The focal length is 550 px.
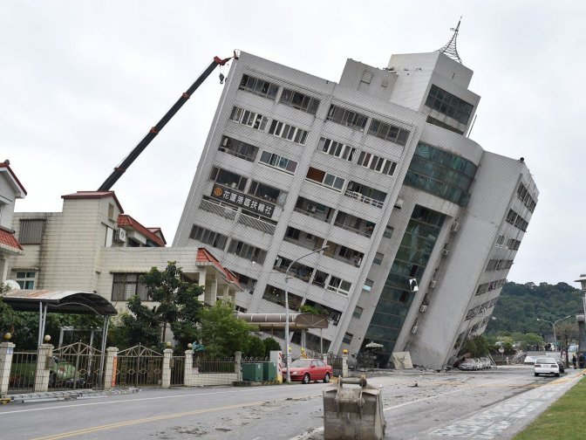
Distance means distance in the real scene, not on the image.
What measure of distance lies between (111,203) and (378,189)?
26.6 metres

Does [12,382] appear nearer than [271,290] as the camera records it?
Yes

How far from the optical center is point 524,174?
2442 inches

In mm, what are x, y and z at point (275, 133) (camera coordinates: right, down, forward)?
(-1778, -8700, 55771)

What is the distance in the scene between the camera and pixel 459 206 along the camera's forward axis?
61383mm

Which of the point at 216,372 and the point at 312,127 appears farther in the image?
the point at 312,127

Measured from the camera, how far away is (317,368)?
33.8 metres

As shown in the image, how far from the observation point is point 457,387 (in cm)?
2723

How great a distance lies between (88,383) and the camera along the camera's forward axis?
22.1 metres

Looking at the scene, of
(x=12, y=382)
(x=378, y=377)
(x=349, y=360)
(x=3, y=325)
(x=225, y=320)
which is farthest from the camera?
(x=349, y=360)

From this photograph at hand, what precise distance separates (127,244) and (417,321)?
118ft

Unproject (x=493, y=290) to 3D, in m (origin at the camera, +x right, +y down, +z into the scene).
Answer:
(28.60, 10.02, 78.37)

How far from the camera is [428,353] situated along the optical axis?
62567 millimetres

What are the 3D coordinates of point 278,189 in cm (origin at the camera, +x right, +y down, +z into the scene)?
(-141, -307, 5507)

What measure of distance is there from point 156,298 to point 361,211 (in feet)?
94.5

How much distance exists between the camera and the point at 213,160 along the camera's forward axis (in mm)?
56240

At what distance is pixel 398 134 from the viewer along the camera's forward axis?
55.1m

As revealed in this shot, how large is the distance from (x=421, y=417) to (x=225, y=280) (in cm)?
2969

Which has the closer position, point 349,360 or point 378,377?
point 378,377

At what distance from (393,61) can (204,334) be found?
4849cm

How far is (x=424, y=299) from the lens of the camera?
63154mm

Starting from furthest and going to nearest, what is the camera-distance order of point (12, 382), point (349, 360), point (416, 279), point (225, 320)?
point (416, 279), point (349, 360), point (225, 320), point (12, 382)

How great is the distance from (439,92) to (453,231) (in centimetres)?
1592
